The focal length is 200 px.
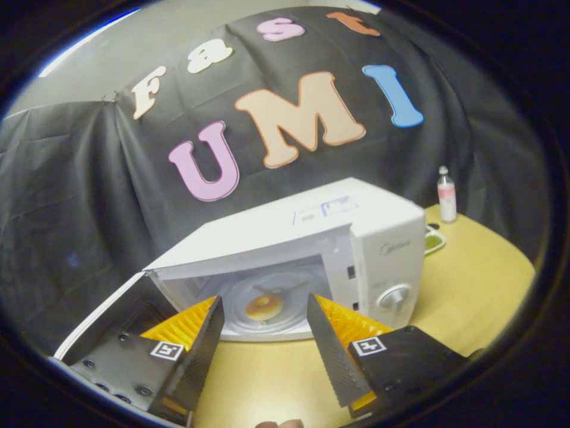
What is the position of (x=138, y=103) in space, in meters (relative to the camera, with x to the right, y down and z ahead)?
(-0.716, -0.652, 0.588)

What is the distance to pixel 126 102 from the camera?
583mm

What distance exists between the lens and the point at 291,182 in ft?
2.049

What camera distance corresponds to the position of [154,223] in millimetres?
730

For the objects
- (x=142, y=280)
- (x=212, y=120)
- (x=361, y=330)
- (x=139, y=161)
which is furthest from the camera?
(x=139, y=161)

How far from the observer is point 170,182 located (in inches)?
26.78

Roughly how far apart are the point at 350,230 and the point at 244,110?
0.586m

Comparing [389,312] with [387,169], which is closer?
[389,312]

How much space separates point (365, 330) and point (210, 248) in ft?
0.818

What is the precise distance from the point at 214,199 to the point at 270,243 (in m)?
0.523

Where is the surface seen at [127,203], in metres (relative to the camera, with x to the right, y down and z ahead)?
(-0.704, -0.062, 0.649)

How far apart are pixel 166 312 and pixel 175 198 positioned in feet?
1.918

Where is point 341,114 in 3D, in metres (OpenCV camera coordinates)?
(0.193, -0.362, 0.523)

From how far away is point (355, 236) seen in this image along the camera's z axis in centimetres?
18.6

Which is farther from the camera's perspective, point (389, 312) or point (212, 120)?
point (212, 120)

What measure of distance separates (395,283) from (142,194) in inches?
37.10

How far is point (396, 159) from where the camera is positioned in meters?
0.553

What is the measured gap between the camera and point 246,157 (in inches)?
24.10

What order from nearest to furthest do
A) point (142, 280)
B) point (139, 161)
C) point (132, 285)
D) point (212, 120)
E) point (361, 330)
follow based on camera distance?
1. point (361, 330)
2. point (132, 285)
3. point (142, 280)
4. point (212, 120)
5. point (139, 161)

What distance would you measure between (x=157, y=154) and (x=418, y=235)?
2.944ft

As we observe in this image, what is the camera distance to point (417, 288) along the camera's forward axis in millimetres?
185

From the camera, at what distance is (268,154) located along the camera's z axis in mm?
601
